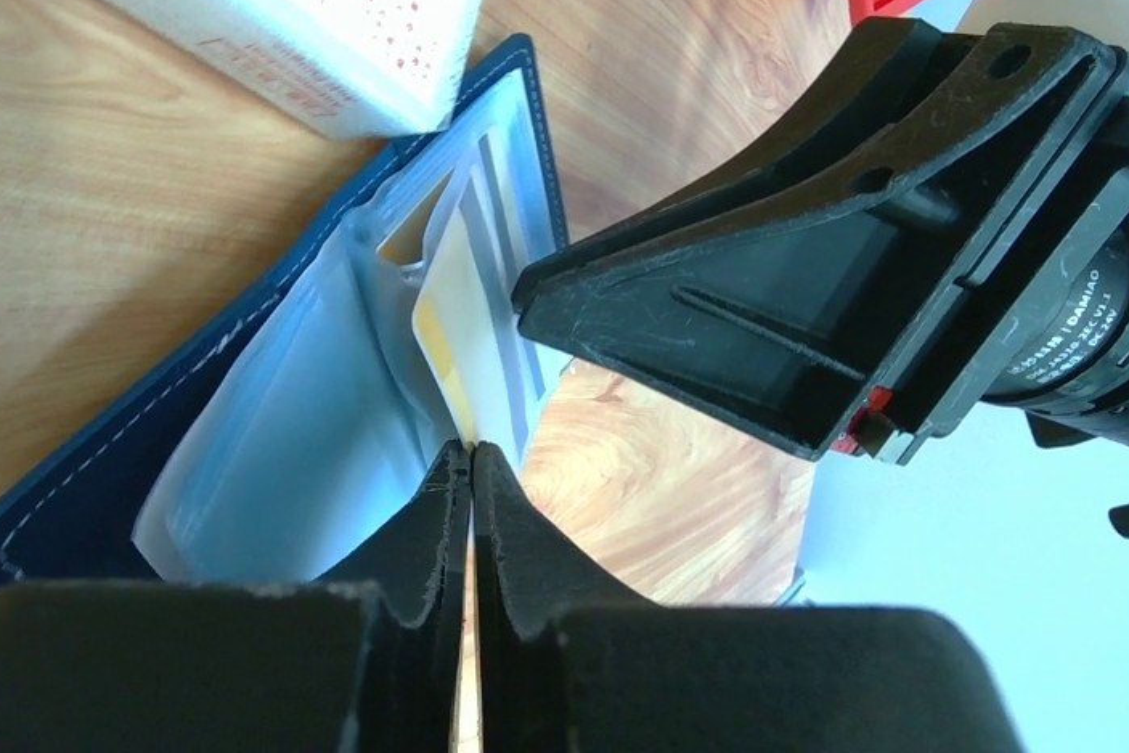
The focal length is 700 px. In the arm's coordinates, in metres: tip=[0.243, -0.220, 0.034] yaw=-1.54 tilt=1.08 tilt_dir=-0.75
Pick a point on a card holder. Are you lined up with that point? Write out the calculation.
Card holder: pixel (55, 529)
Where the gripper would land if lowered straight down: (400, 437)
Offset right in the picture ≈ -0.073 m
Offset up in the picture ≈ 0.002 m
Picture right, in the arm's axes = (cos(yaw), sin(yaw)) = (cos(-1.54), sin(-1.54)) = (0.031, -1.000)
Picture up, in the arm's axes = (-sin(yaw), cos(yaw)) = (1.000, 0.031)
Move = offset right × picture right + offset up × picture up = -0.073 × (0.031, -1.000) + 0.002 × (1.000, 0.031) = (0.000, 0.073) m
Target = tip + move = (0.243, -0.220) + (0.000, 0.073) = (0.243, -0.147) m
Length of the move = √(0.000² + 0.073²) = 0.073 m
Lined up (within 0.02 m)? 0.073 ≥ 0.02, so no
